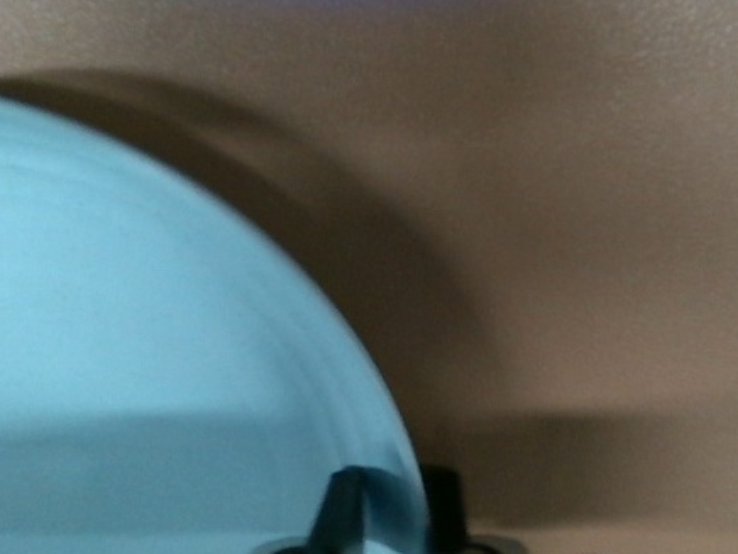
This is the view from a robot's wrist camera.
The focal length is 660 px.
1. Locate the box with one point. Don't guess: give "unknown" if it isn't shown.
unknown
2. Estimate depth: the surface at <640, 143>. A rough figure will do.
12 centimetres
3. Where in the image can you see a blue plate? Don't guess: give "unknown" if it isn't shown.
<117, 383>
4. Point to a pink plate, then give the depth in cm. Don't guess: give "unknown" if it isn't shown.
unknown
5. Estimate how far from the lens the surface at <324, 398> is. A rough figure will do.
15 centimetres
